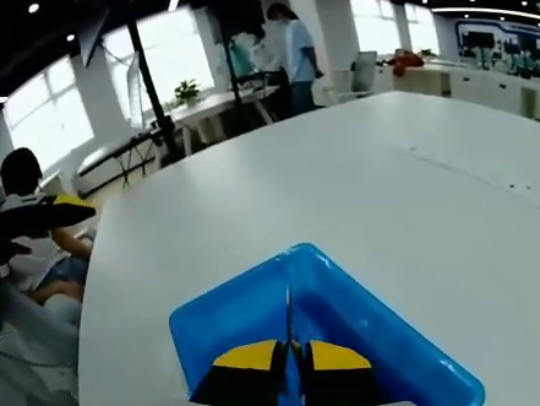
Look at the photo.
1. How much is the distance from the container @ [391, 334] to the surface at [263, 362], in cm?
Roughly 8.7 centimetres in a straight line.
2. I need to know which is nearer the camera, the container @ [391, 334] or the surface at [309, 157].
The container @ [391, 334] is nearer the lens.
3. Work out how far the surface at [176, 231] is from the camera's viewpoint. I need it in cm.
Approximately 36.7 centimetres.
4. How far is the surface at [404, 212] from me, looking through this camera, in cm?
I'd estimate 27.7 centimetres.
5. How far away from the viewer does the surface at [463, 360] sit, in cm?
It's about 11.9 centimetres away.
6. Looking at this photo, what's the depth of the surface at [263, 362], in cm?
About 7.7 centimetres from the camera.
